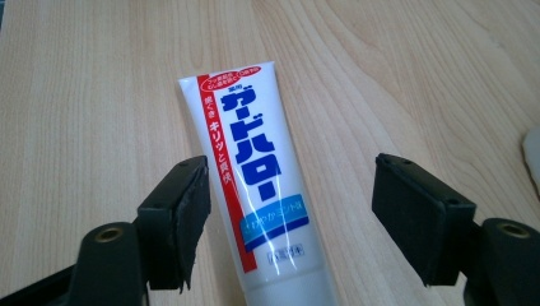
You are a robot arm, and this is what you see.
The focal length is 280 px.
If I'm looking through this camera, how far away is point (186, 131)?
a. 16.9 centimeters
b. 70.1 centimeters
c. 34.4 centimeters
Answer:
a
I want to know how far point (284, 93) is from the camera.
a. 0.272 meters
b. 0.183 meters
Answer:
b
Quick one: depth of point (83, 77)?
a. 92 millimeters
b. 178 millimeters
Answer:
b
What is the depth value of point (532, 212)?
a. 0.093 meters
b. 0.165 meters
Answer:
b
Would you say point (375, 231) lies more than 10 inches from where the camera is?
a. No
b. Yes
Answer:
a
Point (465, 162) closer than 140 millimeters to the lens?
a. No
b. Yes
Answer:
a
